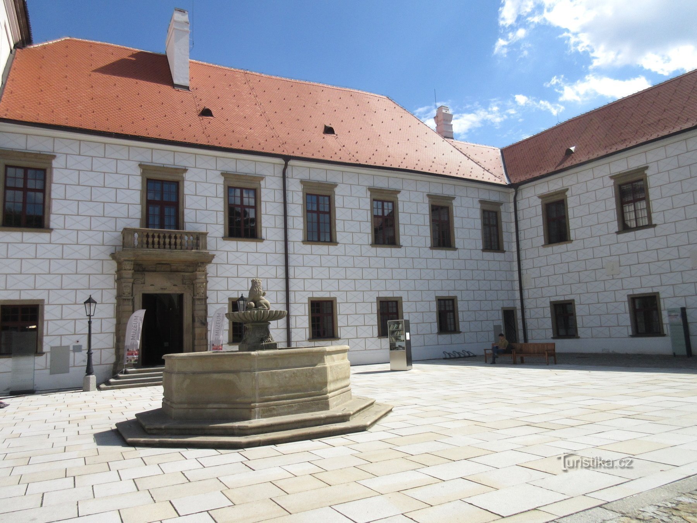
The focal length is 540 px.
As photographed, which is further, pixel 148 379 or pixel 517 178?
pixel 517 178

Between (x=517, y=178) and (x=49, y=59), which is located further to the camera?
(x=517, y=178)

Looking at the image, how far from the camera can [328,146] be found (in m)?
21.6

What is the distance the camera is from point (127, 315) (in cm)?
1642

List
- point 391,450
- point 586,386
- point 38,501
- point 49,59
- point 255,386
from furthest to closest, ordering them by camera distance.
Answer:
point 49,59, point 586,386, point 255,386, point 391,450, point 38,501

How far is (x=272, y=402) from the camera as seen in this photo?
7617mm

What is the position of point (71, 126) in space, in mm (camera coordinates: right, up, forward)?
(-8483, 4126, 16406)

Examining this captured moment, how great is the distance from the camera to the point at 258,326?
945 centimetres

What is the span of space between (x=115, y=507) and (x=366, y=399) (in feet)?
17.9

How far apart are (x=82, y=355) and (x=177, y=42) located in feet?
40.7

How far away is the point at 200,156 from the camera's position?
60.7 ft

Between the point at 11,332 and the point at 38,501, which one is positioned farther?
the point at 11,332

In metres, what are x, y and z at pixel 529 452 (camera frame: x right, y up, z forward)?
(2.01, -2.12, 5.96)

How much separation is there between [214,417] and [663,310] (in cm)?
1734

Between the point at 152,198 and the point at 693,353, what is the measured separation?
18695 millimetres

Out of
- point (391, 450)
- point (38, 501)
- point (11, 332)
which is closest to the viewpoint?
point (38, 501)

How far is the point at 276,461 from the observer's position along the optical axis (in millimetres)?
6055

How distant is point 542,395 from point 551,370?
5.58 meters

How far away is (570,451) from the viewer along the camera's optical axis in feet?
19.4

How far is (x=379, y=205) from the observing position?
72.3 ft

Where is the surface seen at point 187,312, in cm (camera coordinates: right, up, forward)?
(-527, -168, 1755)

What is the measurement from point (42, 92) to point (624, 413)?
1858 centimetres

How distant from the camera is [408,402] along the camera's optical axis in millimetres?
10281
